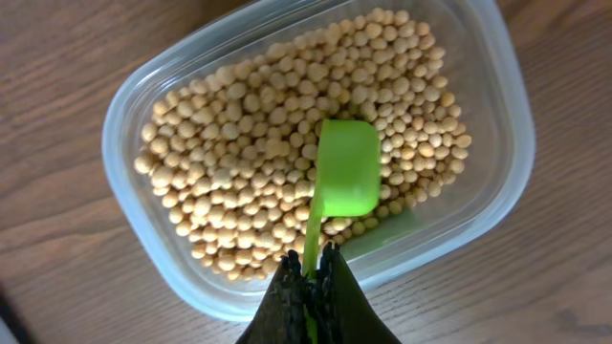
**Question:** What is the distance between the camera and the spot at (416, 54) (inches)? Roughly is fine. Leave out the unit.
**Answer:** 5

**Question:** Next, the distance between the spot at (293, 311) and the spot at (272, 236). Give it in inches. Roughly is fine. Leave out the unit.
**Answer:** 3

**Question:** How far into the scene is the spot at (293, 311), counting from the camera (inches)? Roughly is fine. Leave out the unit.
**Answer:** 3

